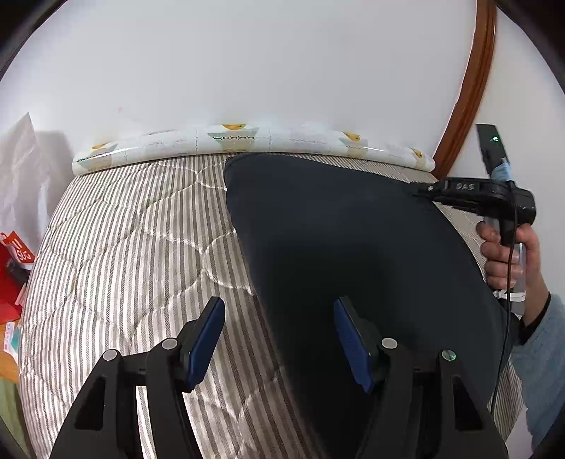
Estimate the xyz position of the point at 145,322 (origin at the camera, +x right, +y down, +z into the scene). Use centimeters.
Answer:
(-11.3, 6.5, 15.0)

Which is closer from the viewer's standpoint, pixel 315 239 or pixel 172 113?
pixel 315 239

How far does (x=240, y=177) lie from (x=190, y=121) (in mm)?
223

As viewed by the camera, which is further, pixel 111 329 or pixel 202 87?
pixel 202 87

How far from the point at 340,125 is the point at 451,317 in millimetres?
427

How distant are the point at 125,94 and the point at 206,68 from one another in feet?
0.472

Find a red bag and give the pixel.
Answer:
(14,258)

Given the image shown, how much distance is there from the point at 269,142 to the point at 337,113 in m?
0.177

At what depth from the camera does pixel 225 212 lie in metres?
0.251

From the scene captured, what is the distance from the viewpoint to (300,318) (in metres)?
0.111

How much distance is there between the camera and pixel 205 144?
30.8 cm

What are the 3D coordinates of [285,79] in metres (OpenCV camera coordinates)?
(0.012, -0.297, 0.307)

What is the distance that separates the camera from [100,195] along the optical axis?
23.3 cm

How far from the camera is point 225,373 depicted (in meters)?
0.140

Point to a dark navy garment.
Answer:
(353, 247)

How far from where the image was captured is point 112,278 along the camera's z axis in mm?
168

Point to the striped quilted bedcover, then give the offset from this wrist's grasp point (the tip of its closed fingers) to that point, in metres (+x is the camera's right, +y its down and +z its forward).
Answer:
[124, 247], offset (-0.167, -0.032, 0.061)

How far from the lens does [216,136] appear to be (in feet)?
1.014

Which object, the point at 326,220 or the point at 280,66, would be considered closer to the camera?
the point at 326,220

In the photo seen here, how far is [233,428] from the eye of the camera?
11.2 centimetres
